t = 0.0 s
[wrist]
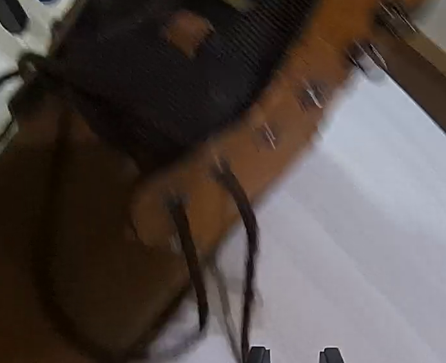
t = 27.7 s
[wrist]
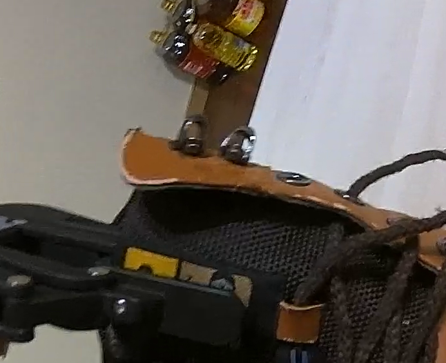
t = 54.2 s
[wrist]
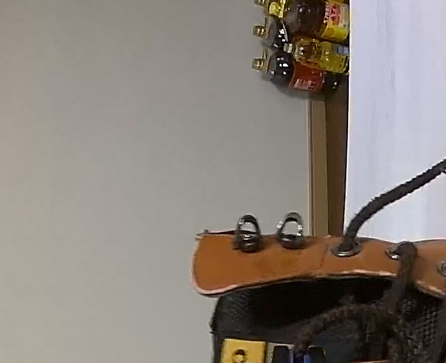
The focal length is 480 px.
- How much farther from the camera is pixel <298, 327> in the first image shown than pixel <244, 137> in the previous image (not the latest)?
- 6.8 cm
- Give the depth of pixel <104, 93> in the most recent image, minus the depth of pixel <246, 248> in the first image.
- 147.8 cm
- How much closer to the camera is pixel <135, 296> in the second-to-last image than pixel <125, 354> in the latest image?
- 146.1 cm
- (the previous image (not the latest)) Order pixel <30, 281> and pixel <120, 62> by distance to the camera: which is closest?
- pixel <30, 281>
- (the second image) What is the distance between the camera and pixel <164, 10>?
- ~185.9 cm
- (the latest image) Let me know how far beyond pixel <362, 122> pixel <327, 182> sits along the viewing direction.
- ~148.0 cm
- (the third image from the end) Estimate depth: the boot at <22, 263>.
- ~18.8 cm
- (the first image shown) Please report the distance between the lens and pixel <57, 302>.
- ~19.0 cm
